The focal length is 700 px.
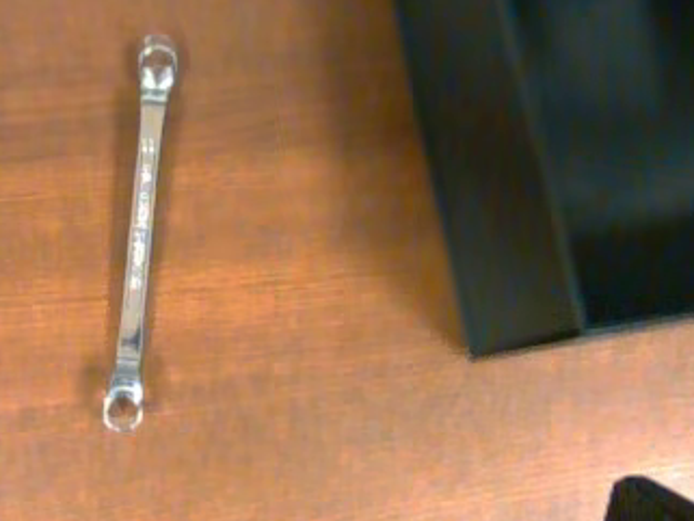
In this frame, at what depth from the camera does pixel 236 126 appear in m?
0.31

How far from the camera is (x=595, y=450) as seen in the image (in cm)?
32.7

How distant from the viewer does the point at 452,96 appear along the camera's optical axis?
305 millimetres

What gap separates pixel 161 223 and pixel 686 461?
0.863 ft

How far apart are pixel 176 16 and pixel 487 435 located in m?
0.23

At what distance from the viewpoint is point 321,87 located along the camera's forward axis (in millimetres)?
330

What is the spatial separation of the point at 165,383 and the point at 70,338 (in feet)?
0.14

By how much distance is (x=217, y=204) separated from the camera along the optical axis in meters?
0.30

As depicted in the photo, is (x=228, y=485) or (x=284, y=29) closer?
(x=228, y=485)

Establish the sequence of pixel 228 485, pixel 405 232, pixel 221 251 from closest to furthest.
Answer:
pixel 228 485 < pixel 221 251 < pixel 405 232

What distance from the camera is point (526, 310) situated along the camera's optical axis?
0.28 meters

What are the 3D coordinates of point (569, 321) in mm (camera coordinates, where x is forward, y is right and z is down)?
(251, 76, 21)

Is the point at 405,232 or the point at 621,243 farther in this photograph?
the point at 621,243

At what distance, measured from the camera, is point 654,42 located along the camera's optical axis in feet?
1.26

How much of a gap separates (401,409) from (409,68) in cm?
16.1

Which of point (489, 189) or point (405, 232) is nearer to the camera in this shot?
point (489, 189)

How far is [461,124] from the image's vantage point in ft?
0.99

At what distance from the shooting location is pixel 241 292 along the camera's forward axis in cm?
29.7

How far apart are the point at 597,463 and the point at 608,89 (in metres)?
0.18

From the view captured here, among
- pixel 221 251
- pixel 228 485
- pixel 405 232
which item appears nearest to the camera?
pixel 228 485

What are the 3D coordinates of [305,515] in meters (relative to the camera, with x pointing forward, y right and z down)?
(0.284, -0.017, 0.104)

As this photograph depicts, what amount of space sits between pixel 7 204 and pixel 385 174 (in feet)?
0.55

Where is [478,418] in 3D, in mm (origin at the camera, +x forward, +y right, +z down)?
(315, 57, 69)
